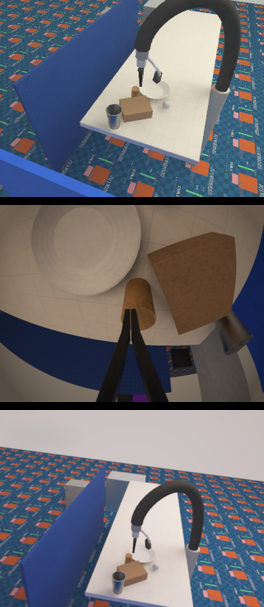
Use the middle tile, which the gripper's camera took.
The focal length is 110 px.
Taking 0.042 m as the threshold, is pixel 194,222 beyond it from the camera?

Yes

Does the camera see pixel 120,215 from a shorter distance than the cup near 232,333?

Yes

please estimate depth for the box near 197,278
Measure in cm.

10.2 cm, roughly.

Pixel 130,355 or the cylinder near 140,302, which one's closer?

Looks like the cylinder near 140,302.

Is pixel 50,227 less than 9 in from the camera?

Yes

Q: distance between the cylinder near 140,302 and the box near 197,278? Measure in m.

They're about 0.070 m apart.

